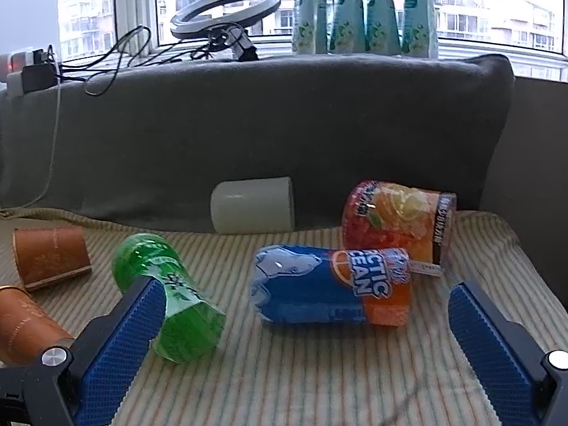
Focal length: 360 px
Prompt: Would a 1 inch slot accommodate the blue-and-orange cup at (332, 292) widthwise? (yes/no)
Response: no

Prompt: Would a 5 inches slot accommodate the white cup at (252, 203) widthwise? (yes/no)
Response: yes

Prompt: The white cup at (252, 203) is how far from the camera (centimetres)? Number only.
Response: 42.2

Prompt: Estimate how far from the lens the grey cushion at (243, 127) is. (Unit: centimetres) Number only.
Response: 43.8

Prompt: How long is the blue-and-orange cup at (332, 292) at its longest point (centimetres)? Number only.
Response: 11.9

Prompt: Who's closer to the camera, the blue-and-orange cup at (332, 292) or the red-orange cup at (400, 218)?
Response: blue-and-orange cup

